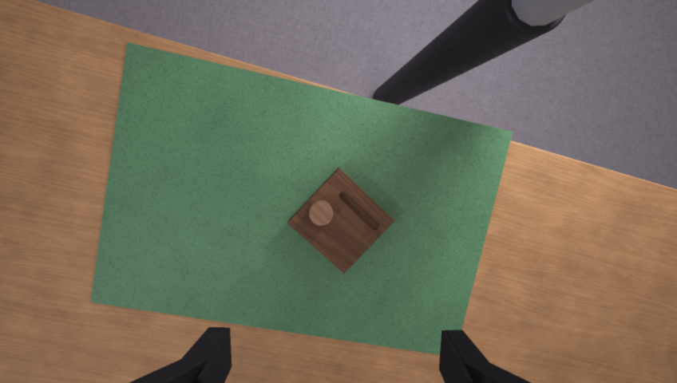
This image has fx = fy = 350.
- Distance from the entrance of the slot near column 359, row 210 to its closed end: 0.005 m
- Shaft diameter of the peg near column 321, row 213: 0.030 m
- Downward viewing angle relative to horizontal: 81 deg
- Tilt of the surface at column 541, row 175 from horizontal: 0 deg
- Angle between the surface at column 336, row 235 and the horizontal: 0 deg
